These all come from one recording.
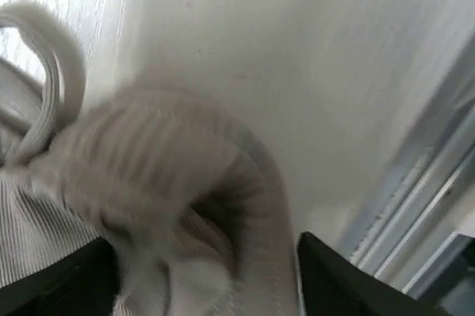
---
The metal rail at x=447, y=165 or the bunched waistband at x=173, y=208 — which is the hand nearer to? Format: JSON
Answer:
{"result": "bunched waistband"}
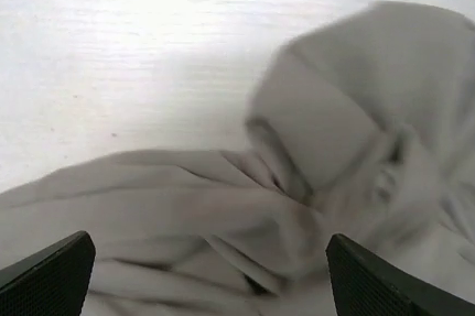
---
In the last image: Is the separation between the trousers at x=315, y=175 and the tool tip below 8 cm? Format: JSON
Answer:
{"result": false}
